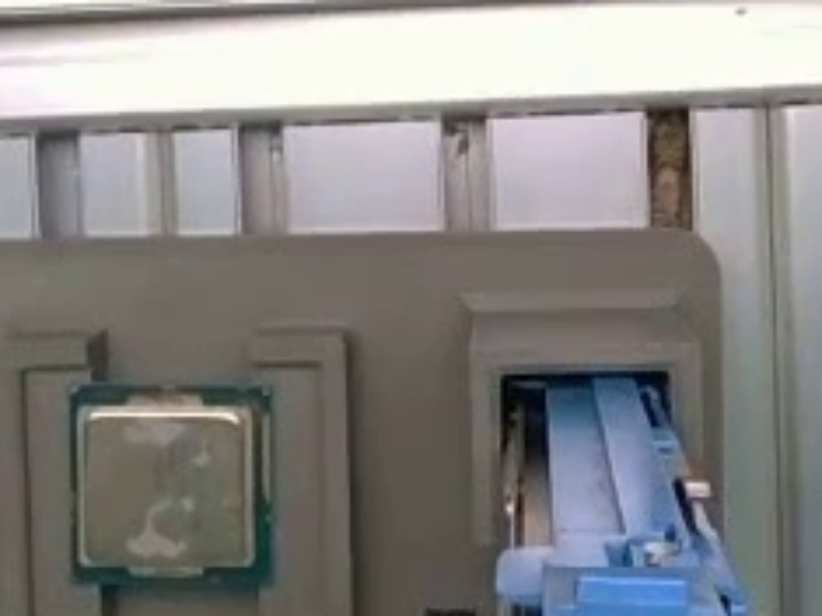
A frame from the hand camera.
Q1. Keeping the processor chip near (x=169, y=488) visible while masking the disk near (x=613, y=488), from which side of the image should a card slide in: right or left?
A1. Right.

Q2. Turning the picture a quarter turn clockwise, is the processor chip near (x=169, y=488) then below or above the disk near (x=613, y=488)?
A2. Above.

